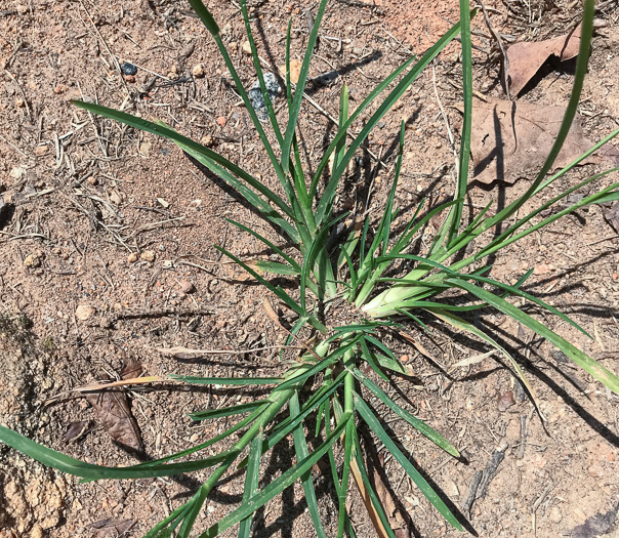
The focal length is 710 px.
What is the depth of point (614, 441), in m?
0.32
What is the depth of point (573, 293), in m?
0.33
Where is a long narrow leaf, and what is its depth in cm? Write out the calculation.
Position in the image: (405, 462)
Endpoints: (355, 395), (459, 530)
Size in pixels = √((459 − 355)² + (530 − 395)²) = 170 px
Actual size ≈ 6.8 cm
Depth = focal length × actual size ÷ size in pixels = 710 × 6.8 ÷ 170 = 28.4 cm
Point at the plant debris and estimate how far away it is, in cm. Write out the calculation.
Position in the image: (520, 139)
Endpoints: (470, 140), (592, 142)
Size in pixels = √((592 − 470)² + (142 − 140)²) = 122 px
Actual size ≈ 5.7 cm
Depth = focal length × actual size ÷ size in pixels = 710 × 5.7 ÷ 122 = 33.2 cm
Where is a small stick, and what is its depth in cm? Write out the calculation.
Position in the image: (221, 352)
Endpoints: (158, 350), (303, 348)
Size in pixels = √((303 − 158)² + (350 − 348)²) = 145 px
Actual size ≈ 6.4 cm
Depth = focal length × actual size ÷ size in pixels = 710 × 6.4 ÷ 145 = 31.3 cm
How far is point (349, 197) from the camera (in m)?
0.34
